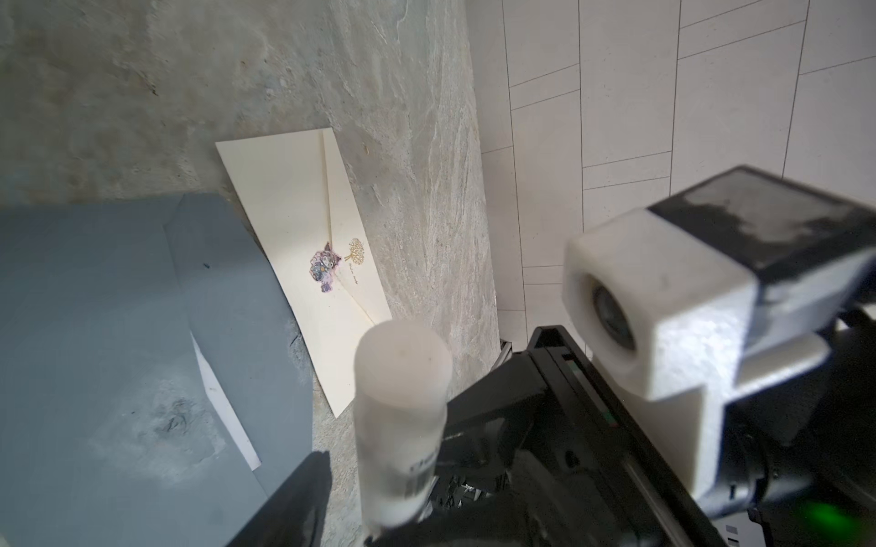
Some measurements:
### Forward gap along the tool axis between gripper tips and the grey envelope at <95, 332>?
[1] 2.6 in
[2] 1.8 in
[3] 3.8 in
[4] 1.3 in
1

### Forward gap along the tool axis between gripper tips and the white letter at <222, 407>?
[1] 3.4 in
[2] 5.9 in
1

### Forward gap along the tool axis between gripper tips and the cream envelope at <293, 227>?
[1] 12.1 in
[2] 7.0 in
2

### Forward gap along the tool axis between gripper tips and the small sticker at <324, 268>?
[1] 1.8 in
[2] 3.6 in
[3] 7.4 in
3

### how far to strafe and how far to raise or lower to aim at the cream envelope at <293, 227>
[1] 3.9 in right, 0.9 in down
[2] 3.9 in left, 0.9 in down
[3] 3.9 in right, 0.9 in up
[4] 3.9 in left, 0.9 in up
4

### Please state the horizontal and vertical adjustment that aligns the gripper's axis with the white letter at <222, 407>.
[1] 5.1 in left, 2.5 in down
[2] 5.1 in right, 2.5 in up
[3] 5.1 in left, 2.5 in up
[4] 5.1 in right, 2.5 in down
1

